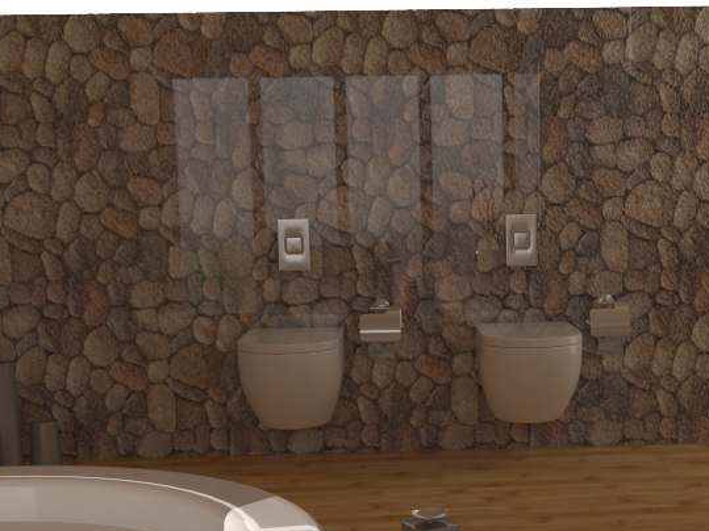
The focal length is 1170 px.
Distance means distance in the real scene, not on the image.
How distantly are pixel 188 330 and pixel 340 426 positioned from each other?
699mm

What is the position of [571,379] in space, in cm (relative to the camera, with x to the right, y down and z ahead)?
(78, 41, 414)

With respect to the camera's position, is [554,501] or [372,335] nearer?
[554,501]

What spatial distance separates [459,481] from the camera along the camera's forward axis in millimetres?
4103

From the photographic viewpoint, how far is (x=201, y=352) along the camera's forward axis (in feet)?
15.1

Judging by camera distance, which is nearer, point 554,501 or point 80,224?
point 554,501

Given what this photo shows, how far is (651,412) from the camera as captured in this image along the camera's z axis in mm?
4550

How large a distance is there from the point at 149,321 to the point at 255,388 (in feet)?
2.17

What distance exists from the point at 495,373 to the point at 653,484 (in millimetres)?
678

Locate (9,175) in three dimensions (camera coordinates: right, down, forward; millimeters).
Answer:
(-1302, -336, 4596)

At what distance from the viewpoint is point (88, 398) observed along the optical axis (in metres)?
4.64

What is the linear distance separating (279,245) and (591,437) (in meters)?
1.44

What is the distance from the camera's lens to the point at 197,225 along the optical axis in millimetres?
4580

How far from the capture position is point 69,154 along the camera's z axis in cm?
458

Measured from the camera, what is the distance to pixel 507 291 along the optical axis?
14.9 ft

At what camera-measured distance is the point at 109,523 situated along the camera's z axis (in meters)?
1.43

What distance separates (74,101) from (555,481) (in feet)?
7.53

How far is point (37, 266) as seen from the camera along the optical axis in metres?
4.62

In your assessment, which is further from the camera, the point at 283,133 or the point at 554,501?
the point at 283,133

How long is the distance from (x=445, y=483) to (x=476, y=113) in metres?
1.42

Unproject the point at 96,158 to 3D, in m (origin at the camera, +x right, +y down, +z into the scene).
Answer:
(-0.97, -0.40, 4.58)
